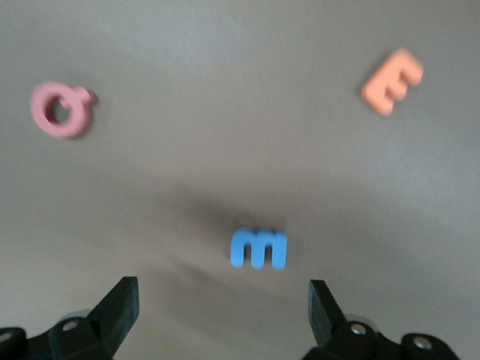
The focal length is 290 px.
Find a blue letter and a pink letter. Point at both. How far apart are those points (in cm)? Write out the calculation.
Blue letter: at (259, 248), depth: about 19.3 cm
Pink letter: at (61, 110), depth: about 18.2 cm
Difference in the image plane: about 15.4 cm
Depth difference = 19.3 - 18.2 = 1.1 cm
Straight-line distance = sqrt(difference in the image plane^2 + depth difference^2) = sqrt(15.4^2 + 1.1^2) = 15.4 cm
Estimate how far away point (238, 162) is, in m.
0.19
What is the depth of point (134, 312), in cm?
14.6
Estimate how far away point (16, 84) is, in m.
0.18
